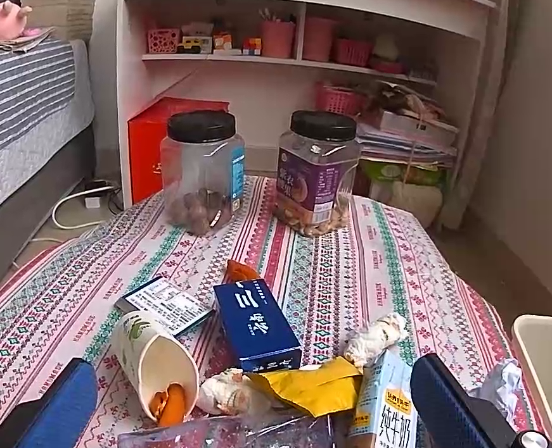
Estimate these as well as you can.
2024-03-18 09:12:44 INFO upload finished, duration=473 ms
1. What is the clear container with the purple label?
It is a plastic jar with a black lid.
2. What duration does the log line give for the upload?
473 ms
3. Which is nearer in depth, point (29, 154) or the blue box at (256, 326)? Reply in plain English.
Weighing point (29, 154) against the blue box at (256, 326) for camera distance, the nearer is the blue box at (256, 326).
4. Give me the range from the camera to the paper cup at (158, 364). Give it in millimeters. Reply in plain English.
The distance between the lens and the paper cup at (158, 364) is 272mm.
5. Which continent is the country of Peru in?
Peru is in South America.
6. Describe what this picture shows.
A table with a striped, patterned cloth holds two plastic jars, a tipped-over paper cup, small boxes, wrappers and crumpled tissues, with a white shelf unit behind it.
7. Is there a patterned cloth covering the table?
Yes, there is.
